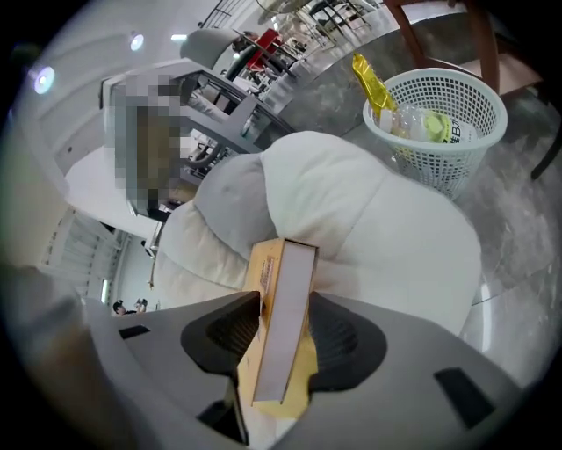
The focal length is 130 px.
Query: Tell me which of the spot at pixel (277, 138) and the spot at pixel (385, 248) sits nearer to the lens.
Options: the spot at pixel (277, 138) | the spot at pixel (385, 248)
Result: the spot at pixel (385, 248)
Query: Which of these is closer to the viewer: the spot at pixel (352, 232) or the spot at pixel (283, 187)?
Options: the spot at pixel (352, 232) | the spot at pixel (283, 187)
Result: the spot at pixel (352, 232)
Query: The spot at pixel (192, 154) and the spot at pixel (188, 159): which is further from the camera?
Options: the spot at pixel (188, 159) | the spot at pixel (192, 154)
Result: the spot at pixel (192, 154)
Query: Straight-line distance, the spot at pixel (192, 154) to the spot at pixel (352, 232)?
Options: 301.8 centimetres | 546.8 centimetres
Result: 301.8 centimetres
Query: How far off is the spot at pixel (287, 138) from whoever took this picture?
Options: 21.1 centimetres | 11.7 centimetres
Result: 21.1 centimetres
